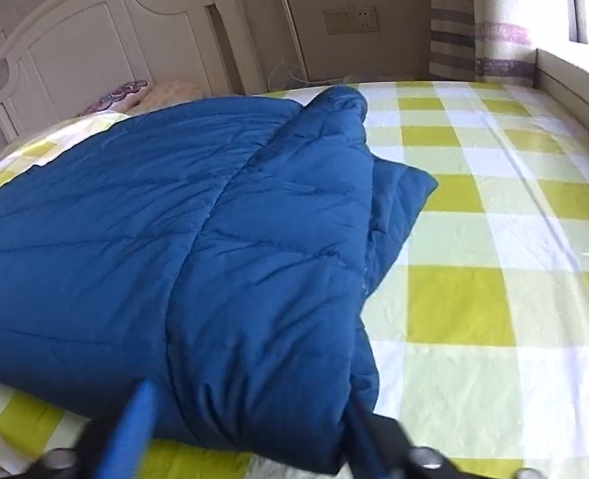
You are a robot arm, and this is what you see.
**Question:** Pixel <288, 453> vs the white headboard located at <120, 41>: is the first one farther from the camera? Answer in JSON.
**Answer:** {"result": false}

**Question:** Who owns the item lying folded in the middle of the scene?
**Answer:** The photo can't tell me who owns it.

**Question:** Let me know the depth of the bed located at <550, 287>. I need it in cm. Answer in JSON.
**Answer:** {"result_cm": 18.1}

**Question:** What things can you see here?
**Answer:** I can see a blue quilted item on a bed with checked bedding, a pale headboard, a patterned pillow or cloth, a wall outlet, a striped curtain, a windowsill and part of a gripper.

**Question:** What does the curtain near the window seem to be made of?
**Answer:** Woven fabric

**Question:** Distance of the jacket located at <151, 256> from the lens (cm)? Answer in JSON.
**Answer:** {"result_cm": 15.1}

